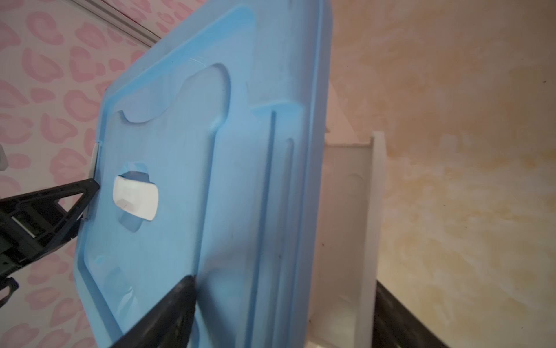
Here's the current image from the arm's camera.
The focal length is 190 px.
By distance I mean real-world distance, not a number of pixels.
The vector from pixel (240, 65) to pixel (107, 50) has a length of 66.3 cm.
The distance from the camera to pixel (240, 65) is 9.5 cm.
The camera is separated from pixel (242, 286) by 7.5 cm.
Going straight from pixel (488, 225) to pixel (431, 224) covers 3.6 cm.
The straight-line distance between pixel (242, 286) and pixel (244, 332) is 1.4 cm.
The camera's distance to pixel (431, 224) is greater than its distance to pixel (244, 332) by 10.8 cm.
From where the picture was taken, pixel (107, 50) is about 52.1 cm away.
